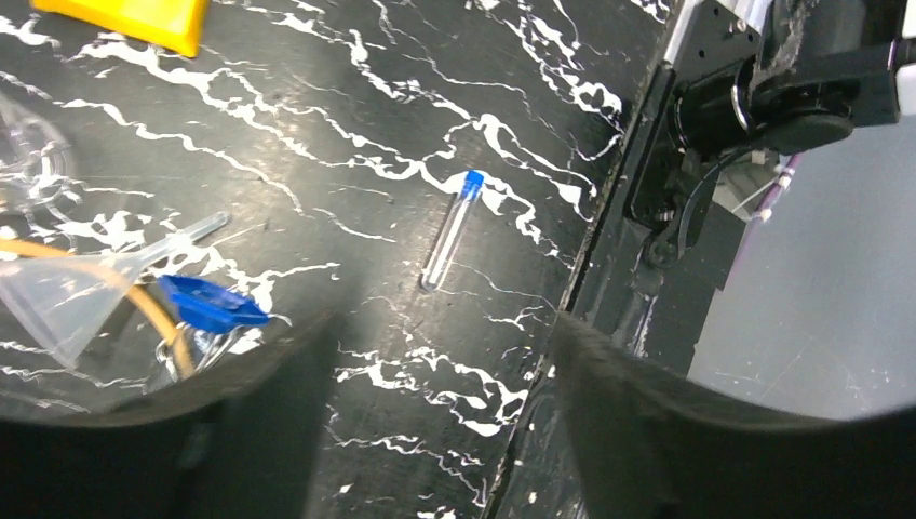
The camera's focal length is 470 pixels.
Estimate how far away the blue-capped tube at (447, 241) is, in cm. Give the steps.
True span ~ 8.7 cm
Edges: (426, 290), (478, 172)
Span in the image = sqrt((478 - 426)**2 + (290 - 172)**2) = 129 px
Distance from the camera = focal length * true span / span in the image = 470 * 8.7 / 129 = 31.7 cm
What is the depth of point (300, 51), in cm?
28.7
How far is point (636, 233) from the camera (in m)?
0.364
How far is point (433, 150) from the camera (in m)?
0.312
